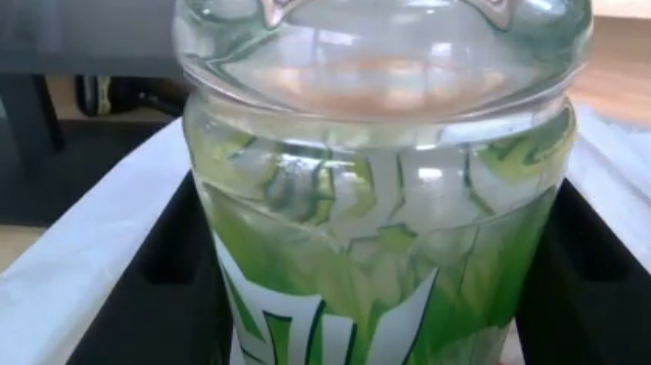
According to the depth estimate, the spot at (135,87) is 59.3 centimeters from the camera.
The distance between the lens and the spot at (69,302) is 12.7 centimeters.
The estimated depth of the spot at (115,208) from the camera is 14.0 centimeters.
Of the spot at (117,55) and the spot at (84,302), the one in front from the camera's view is the spot at (84,302).
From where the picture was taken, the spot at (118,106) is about 59.9 centimeters away.
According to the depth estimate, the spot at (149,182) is 14.8 centimeters from the camera.
